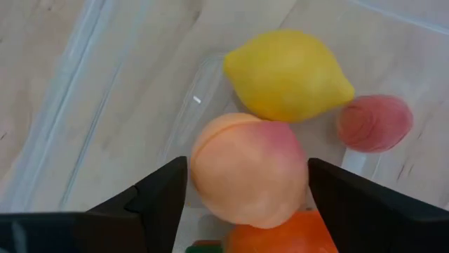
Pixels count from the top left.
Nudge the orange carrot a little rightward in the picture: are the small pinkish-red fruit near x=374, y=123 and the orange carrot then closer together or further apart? Closer together.
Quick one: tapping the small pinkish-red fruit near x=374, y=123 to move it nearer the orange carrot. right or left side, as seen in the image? Right.
